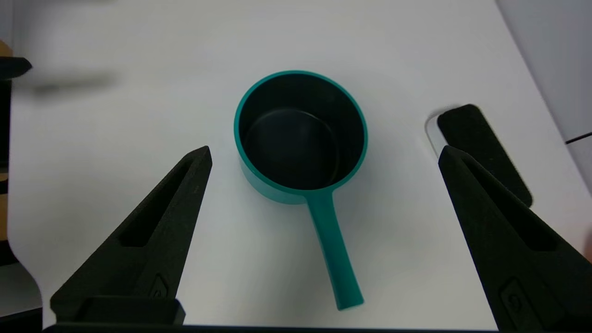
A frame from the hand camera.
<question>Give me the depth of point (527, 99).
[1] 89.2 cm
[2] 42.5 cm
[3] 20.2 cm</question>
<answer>[2] 42.5 cm</answer>
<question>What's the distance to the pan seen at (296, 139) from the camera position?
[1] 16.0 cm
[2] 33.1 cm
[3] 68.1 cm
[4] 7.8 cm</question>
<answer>[2] 33.1 cm</answer>
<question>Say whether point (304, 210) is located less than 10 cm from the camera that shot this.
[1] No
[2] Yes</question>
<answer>[1] No</answer>
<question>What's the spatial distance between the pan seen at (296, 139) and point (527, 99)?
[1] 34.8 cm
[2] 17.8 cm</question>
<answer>[1] 34.8 cm</answer>
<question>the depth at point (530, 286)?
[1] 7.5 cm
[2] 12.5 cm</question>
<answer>[1] 7.5 cm</answer>
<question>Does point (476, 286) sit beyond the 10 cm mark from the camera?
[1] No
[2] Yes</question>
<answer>[2] Yes</answer>
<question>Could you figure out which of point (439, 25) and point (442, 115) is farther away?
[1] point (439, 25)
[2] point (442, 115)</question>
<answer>[1] point (439, 25)</answer>
